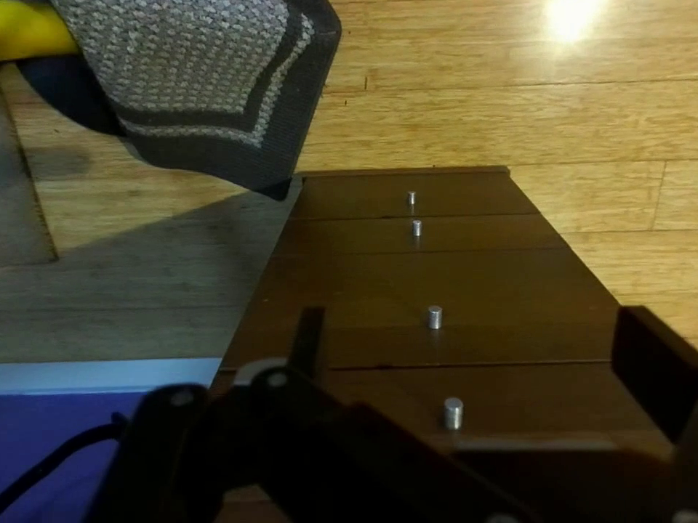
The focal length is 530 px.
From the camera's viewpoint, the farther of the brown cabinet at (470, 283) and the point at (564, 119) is the point at (564, 119).
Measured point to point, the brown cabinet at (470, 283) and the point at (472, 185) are 35.2 cm apart.
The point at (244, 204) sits 101.4 cm from the camera.
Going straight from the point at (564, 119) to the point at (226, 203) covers 62.6 cm.
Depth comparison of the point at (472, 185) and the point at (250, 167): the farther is the point at (250, 167).
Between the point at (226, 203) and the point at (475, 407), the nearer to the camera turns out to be the point at (475, 407).
